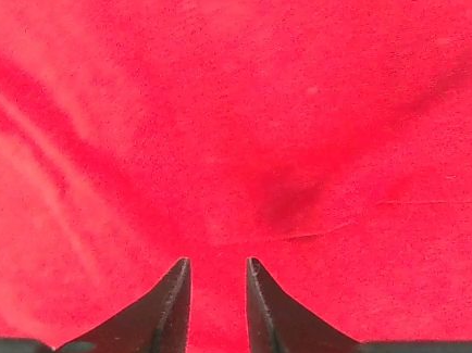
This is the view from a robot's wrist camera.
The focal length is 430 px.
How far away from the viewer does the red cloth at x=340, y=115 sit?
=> That's 16.5 cm.
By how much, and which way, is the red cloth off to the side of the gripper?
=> 4.7 cm right to line up with the red cloth.
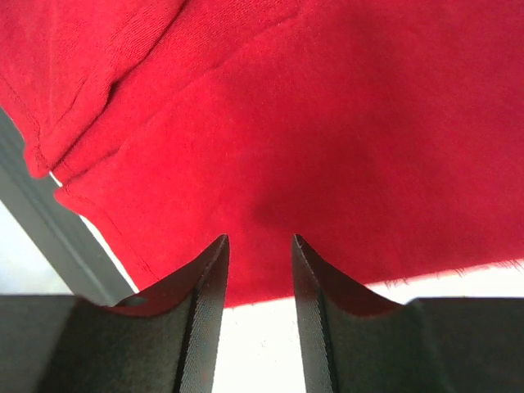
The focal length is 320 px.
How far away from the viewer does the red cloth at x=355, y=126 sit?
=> That's 12.4 cm.
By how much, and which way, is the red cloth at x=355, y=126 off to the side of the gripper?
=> 3.7 cm right to line up with the red cloth at x=355, y=126.
